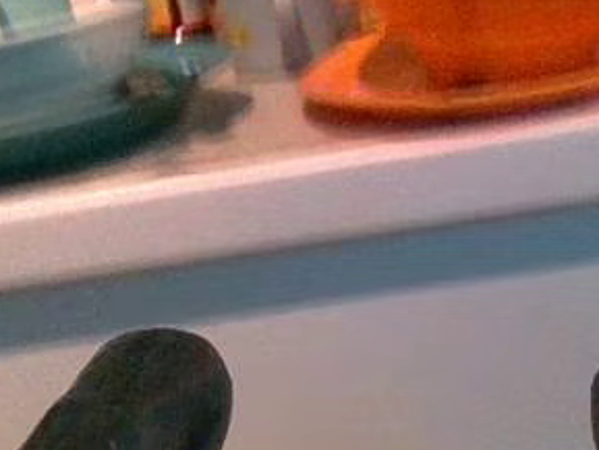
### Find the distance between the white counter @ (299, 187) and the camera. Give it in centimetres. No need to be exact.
37 cm

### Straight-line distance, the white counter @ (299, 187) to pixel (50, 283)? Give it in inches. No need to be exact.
5 in

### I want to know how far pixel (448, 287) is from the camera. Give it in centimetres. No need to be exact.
39 cm

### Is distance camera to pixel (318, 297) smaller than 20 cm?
Nope

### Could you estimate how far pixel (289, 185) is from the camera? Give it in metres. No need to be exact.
0.37 m

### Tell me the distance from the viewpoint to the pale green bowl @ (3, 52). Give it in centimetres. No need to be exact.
41 cm

